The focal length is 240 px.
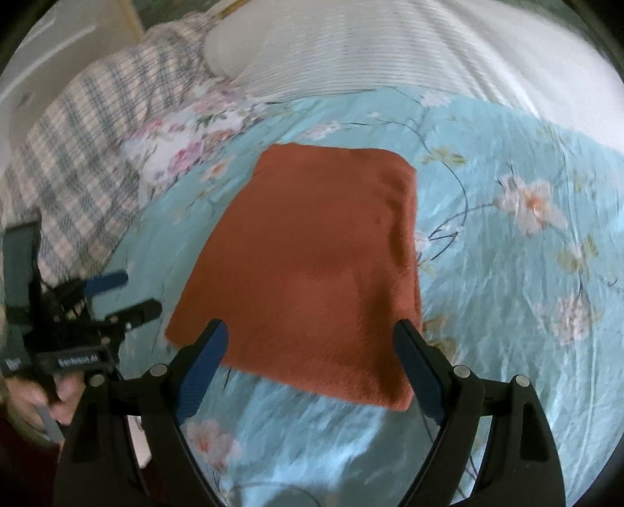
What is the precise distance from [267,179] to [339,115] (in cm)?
23.4

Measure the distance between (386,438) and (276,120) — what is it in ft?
1.982

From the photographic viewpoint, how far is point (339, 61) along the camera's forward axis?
395 millimetres

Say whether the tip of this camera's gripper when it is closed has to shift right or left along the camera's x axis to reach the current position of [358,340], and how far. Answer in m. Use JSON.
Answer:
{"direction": "right", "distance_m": 0.033}

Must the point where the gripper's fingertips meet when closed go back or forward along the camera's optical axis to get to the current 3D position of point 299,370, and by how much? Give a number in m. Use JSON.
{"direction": "forward", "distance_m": 0.029}

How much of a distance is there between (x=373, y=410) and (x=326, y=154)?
0.304 metres

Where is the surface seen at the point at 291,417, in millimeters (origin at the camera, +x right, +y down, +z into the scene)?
(-13, 123, 155)

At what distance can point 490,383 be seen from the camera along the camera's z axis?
0.197 ft

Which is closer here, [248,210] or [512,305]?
[512,305]

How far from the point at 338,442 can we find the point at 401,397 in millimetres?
60

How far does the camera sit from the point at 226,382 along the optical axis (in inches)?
7.29

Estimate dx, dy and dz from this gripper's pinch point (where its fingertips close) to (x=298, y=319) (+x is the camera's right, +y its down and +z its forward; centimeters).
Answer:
(-0.9, 1.0, 4.9)

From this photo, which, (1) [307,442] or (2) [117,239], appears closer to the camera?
(1) [307,442]

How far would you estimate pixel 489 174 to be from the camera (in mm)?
238

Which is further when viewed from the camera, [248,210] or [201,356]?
[248,210]

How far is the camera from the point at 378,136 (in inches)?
13.51

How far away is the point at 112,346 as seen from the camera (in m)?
0.109

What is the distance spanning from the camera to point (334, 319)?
17.0 cm

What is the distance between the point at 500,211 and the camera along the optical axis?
0.684ft

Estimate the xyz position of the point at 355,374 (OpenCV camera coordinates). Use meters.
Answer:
(0.031, 0.078, 0.146)

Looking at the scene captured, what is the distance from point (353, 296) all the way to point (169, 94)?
2.529 ft

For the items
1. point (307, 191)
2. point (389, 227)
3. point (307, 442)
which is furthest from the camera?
point (307, 191)

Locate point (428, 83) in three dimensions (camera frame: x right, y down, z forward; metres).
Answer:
(0.242, -0.354, 0.344)

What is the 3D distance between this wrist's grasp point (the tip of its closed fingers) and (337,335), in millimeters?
44

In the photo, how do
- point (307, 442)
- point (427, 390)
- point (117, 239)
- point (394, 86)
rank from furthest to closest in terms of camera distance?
point (117, 239) > point (394, 86) > point (307, 442) > point (427, 390)

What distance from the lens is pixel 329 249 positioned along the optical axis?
7.95 inches

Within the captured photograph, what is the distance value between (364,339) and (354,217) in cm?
11.0
